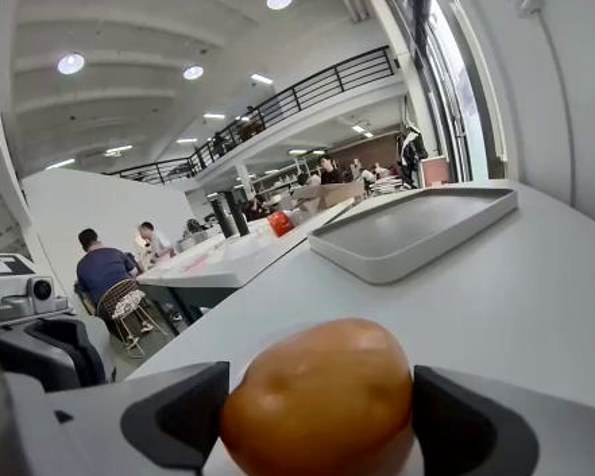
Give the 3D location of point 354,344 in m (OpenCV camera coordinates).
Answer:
(0.021, 0.040, 0.067)

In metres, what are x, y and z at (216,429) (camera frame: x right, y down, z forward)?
(-0.034, 0.073, 0.056)

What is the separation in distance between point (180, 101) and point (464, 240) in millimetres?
6589

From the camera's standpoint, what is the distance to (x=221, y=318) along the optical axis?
0.28 meters

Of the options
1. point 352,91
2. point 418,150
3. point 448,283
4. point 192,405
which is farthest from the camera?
point 352,91

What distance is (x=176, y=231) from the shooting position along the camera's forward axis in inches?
176.51

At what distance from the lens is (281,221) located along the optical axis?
2.948 ft

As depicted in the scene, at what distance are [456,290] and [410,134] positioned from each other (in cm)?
381.8

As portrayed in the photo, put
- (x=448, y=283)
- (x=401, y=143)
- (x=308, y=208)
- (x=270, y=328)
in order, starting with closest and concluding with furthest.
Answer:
(x=448, y=283), (x=270, y=328), (x=308, y=208), (x=401, y=143)

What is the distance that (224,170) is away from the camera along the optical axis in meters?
5.59

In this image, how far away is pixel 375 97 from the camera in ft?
12.84

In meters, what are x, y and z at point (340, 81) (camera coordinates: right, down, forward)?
(0.908, -3.609, 4.079)

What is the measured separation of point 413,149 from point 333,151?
3195 mm

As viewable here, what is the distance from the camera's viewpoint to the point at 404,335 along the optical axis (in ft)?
0.45

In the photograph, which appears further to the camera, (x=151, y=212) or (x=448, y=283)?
(x=151, y=212)

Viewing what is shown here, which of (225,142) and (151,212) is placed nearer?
(151,212)

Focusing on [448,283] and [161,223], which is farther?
[161,223]

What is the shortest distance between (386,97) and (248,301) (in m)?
5.14

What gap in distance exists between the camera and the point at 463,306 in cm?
13.4

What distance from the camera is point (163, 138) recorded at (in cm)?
506.8

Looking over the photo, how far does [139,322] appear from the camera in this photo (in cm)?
211.8

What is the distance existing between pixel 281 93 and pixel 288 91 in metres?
0.19

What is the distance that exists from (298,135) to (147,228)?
167.17 inches
